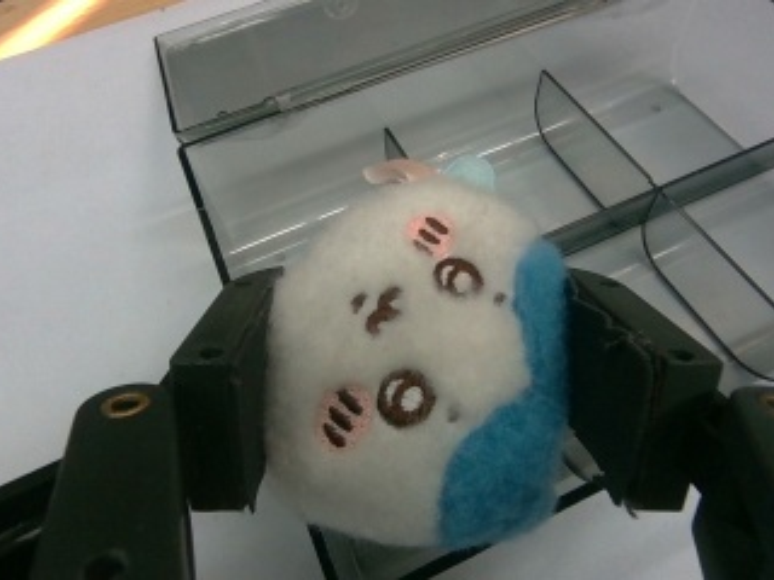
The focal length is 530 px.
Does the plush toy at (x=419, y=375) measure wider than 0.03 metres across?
yes
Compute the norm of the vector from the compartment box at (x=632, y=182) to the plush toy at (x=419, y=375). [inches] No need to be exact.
5
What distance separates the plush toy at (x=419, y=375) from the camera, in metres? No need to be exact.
0.07
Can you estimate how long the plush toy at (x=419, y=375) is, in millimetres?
65
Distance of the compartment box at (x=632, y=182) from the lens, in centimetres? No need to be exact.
16
